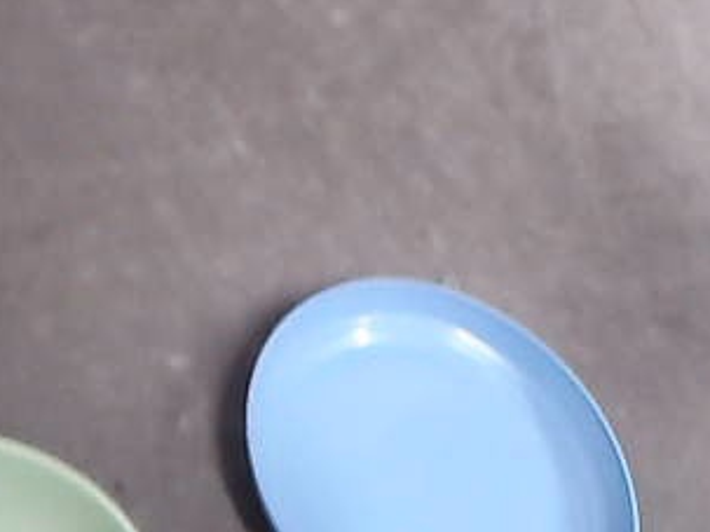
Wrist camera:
how much farther is the spot at (542, 256) compared to the spot at (490, 432)
Measure in mm. No need to be exact.
115 mm.
how much farther is the spot at (582, 36) compared to the spot at (605, 331)
Measure in mm. No need to be exact.
206 mm.
how much farther is the spot at (542, 235) compared to the spot at (322, 490)
Measure in mm. No need to be exact.
194 mm.
From where this photo was taken, how far away is the spot at (619, 308)? Measure in mm. No need to be exact.
634 mm.
Please compute the straight-line distance between the spot at (605, 331) and the spot at (542, 256). Measure in mm. No need to be exact.
59 mm.
